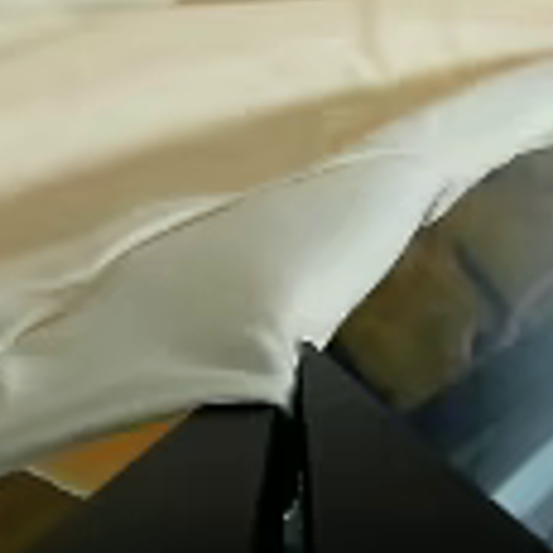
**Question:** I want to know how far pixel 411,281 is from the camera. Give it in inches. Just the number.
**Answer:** 22.6

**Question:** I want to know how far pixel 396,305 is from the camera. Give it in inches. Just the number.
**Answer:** 22.3

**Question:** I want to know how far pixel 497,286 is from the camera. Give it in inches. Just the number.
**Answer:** 26.1

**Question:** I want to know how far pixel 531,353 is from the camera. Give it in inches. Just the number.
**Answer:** 28.8

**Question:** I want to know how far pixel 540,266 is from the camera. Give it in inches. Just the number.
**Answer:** 28.0

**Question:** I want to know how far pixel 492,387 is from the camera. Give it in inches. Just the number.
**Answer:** 27.1

